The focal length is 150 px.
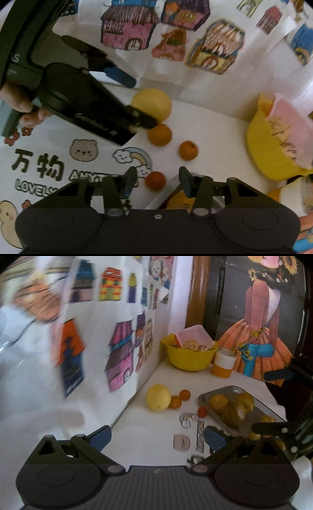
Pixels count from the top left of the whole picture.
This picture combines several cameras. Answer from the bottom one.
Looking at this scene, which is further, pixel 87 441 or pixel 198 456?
pixel 198 456

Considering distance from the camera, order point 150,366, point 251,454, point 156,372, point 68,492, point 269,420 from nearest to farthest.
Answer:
point 68,492, point 251,454, point 269,420, point 150,366, point 156,372

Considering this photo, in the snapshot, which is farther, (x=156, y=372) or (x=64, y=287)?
(x=156, y=372)

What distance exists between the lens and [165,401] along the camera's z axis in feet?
0.993

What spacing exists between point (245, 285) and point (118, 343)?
0.835 m

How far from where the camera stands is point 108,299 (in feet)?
0.469

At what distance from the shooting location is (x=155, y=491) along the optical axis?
0.043 m

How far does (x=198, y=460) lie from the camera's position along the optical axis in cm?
22.0

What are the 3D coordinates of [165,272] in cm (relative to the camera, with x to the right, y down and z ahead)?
(2.7, -37.1, 34.1)

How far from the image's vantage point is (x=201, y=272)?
43.0 cm

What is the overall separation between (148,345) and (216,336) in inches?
23.37

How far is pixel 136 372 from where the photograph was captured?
0.285 meters

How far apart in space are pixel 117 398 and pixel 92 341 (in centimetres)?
11.6

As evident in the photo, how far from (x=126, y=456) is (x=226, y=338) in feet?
2.657

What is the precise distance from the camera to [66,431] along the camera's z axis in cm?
13.9

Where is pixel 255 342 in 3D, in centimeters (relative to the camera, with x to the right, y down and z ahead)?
(58.9, -29.1, 69.1)

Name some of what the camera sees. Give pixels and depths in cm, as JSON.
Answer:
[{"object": "yellow bowl", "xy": [189, 358], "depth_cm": 45.7}, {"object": "large yellow fruit", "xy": [158, 396], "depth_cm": 29.7}, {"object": "wall", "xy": [121, 353], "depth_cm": 21.7}, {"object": "metal tray", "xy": [263, 408], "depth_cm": 35.1}]

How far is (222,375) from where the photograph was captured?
50.0cm
